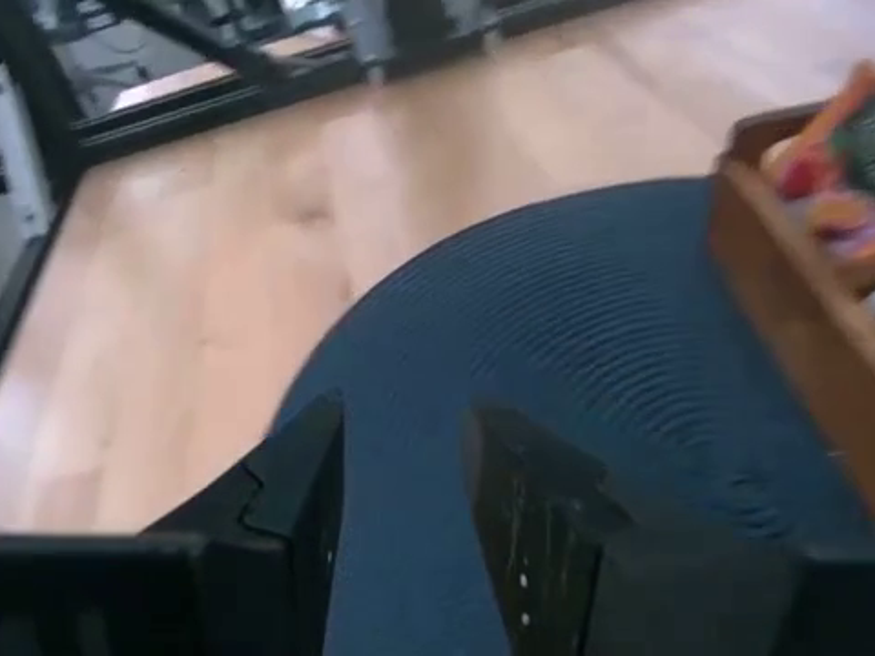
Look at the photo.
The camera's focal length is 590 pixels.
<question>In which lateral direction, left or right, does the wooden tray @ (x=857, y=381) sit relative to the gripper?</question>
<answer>right</answer>
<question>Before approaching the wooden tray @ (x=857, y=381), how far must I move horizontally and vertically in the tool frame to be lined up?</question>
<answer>15.2 cm to the right, 2.8 cm down</answer>
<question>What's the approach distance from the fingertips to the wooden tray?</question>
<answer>7.6 cm</answer>
